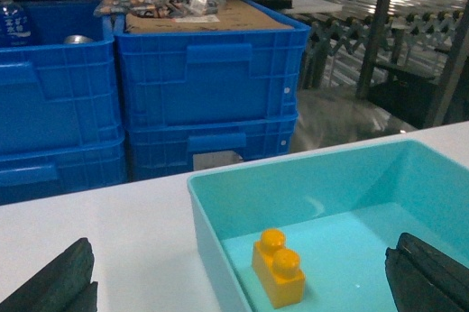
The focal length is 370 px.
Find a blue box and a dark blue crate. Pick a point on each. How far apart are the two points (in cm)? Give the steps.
Blue box: at (201, 77), depth: about 59.9 cm
Dark blue crate: at (45, 96), depth: about 51.4 cm
Offset across the image: about 22.3 cm
Depth offset = 59.9 - 51.4 = 8.5 cm
Straight-line distance = sqrt(offset across the image^2 + depth offset^2) = sqrt(22.3^2 + 8.5^2) = 23.9 cm
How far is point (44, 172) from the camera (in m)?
0.56
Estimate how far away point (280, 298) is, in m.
0.36
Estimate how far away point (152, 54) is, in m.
0.56
